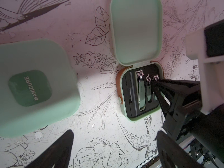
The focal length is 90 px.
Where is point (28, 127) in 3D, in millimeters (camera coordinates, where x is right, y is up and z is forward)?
(-111, -55, 131)

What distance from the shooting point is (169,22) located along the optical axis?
0.704 ft

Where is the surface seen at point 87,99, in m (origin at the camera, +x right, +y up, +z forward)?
(-0.046, -0.026, 0.178)

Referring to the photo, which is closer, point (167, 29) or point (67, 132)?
point (67, 132)

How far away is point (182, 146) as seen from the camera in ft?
0.958

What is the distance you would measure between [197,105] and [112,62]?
5.64 inches

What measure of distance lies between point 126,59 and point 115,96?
0.250 feet

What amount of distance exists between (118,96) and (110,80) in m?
0.036

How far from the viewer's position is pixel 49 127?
16.5 cm

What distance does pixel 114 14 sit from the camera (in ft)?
0.563

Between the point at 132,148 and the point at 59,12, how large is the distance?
11.63 inches

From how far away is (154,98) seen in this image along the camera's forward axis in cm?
21.5

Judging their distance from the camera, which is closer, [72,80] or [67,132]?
[67,132]

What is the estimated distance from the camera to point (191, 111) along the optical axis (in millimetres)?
109

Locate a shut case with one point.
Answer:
(29, 87)

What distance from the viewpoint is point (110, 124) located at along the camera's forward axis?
202 mm

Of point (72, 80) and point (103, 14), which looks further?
point (103, 14)

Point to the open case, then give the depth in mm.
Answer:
[122,93], 185 mm

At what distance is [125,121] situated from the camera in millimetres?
214
